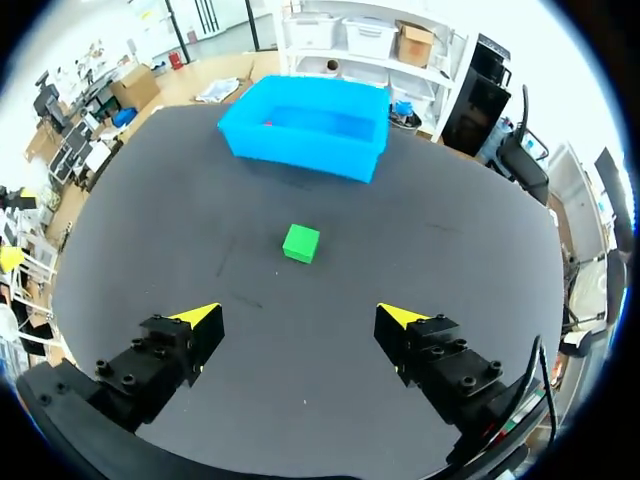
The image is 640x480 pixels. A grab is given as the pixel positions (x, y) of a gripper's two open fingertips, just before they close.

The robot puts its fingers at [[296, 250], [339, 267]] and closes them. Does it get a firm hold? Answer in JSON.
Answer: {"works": false, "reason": "finger_hits_object"}

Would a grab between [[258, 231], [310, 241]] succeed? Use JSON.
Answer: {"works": false, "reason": "finger_hits_object"}

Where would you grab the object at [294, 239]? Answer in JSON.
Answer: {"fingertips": [[280, 240], [325, 254]]}

